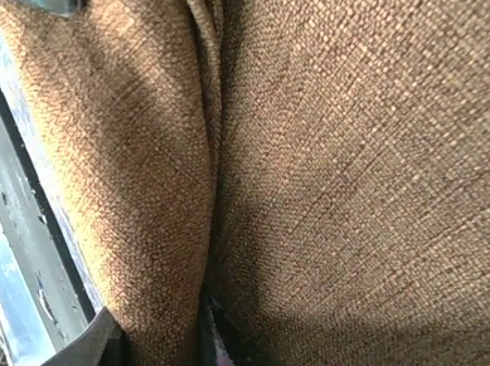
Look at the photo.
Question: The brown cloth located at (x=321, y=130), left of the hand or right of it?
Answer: Right.

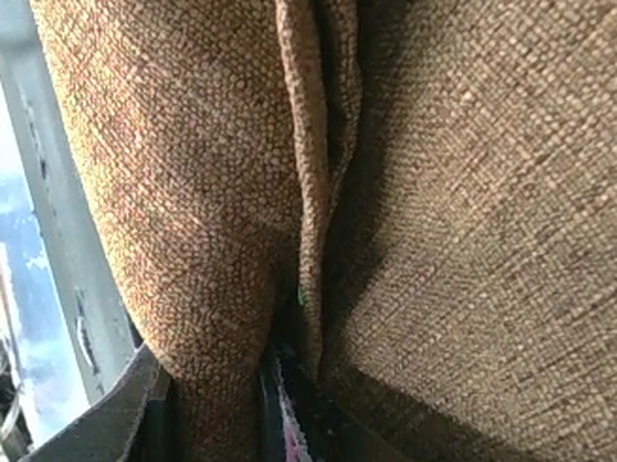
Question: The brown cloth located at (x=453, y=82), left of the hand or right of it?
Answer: Right.

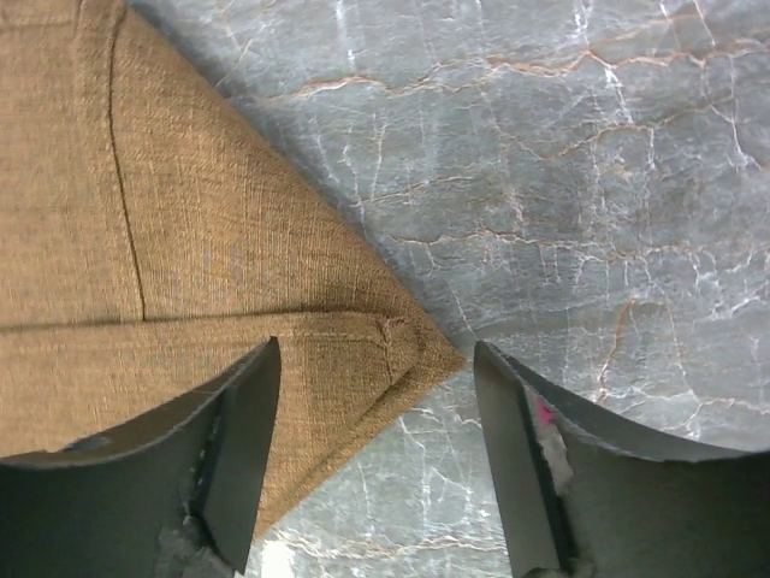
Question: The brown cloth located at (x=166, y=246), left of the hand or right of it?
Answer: Left.

